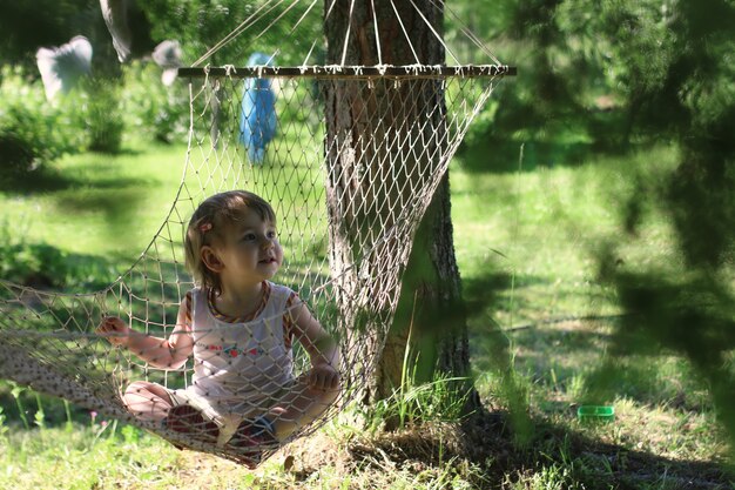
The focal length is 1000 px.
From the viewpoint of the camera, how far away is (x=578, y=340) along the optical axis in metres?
1.28

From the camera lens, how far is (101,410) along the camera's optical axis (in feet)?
5.46

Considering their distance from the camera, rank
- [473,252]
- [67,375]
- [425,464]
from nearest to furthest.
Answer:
[67,375] < [425,464] < [473,252]

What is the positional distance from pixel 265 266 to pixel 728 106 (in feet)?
4.37

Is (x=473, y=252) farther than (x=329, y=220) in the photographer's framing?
Yes

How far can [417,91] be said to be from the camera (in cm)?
248

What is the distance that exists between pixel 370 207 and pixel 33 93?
1.48 m

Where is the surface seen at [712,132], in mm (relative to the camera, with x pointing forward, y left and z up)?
(1062, -367, 120)

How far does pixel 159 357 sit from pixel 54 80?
4.94ft

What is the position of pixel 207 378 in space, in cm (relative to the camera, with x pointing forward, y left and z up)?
(222, 36, -30)

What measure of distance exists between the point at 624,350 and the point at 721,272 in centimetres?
14

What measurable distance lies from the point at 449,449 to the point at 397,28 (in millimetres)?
1065

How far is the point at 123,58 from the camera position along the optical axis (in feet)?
2.92

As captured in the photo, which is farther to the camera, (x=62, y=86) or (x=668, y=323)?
(x=668, y=323)

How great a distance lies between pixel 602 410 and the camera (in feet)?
9.20

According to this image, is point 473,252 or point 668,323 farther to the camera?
point 473,252

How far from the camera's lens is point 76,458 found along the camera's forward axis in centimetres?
274

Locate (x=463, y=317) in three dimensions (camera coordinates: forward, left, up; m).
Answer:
(1.36, -0.13, -0.10)

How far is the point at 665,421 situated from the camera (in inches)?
122

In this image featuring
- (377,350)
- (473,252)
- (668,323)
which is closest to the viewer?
(668,323)

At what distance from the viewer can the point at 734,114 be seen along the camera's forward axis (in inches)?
41.9

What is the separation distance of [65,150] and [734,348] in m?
0.72

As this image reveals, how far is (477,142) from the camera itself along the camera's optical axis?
1.28 meters
